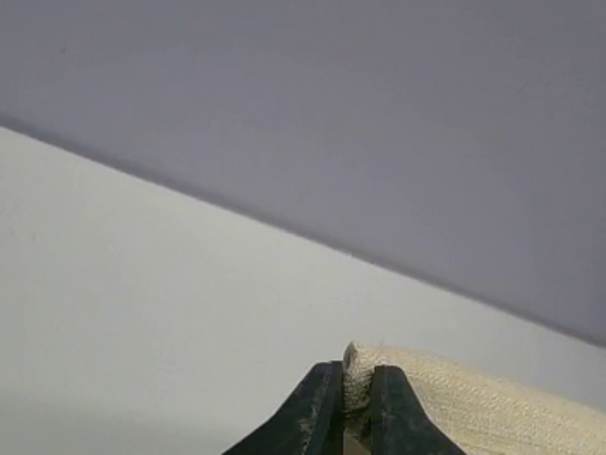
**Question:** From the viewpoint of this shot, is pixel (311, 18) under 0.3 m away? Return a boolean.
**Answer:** False

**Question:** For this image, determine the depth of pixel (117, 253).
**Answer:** Pixel (117, 253) sits about 0.772 m away.

